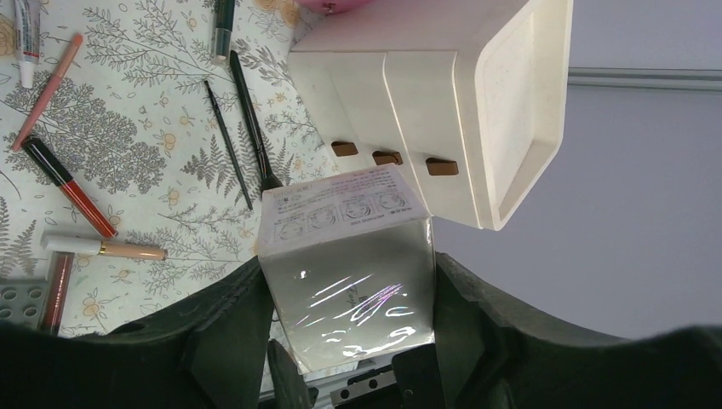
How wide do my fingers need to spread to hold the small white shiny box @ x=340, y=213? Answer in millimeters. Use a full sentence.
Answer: From the image, the width of the small white shiny box @ x=340, y=213 is estimated at 53 mm.
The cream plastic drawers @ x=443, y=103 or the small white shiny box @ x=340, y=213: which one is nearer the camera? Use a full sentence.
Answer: The nearer to the camera, of the cream plastic drawers @ x=443, y=103 and the small white shiny box @ x=340, y=213, is the small white shiny box.
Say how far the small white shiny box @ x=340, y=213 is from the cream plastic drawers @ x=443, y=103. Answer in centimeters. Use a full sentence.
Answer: The estimated distance from the cream plastic drawers @ x=443, y=103 to the small white shiny box @ x=340, y=213 is 28.3 cm.
